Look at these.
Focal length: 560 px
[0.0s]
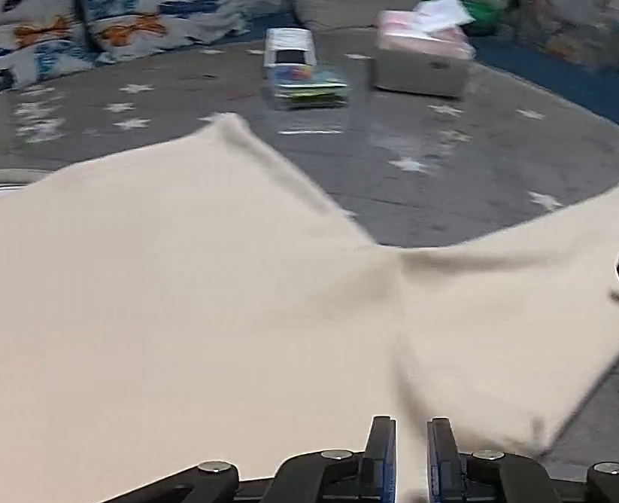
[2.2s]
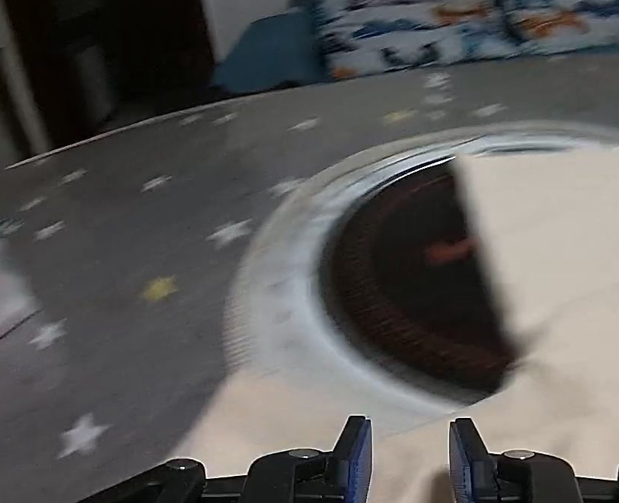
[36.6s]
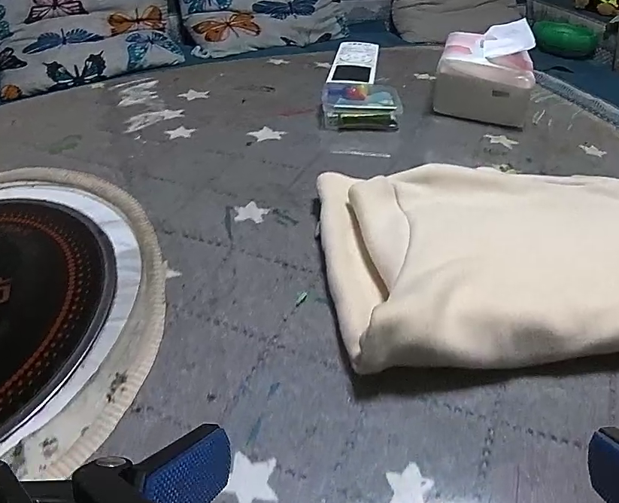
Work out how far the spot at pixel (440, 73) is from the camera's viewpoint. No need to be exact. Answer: 474 mm
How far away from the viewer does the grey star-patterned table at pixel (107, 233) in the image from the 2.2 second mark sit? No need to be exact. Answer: 407 mm
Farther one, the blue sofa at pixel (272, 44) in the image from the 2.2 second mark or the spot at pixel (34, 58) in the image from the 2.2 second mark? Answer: the spot at pixel (34, 58) in the image from the 2.2 second mark
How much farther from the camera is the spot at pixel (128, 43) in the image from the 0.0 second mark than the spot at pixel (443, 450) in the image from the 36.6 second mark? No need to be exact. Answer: 1553 mm
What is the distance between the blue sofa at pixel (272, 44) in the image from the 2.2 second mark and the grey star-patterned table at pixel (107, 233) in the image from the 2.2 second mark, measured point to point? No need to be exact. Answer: 1215 mm
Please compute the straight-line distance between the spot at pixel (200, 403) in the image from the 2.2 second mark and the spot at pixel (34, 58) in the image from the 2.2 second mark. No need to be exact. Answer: 2428 mm
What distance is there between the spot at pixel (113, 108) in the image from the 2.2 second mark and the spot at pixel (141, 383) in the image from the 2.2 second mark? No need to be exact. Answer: 3572 mm
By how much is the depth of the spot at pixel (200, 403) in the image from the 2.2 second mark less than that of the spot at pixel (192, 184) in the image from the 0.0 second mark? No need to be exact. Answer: 98 mm
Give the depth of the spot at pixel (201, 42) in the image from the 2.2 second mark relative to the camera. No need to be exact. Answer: 2142 mm
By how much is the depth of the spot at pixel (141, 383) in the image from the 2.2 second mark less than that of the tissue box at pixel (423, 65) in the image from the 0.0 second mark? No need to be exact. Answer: 237 mm
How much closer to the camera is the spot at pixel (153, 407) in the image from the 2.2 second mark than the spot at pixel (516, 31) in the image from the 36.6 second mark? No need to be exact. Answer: 266 mm
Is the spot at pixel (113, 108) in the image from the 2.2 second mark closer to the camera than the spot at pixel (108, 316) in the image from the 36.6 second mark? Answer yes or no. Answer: no
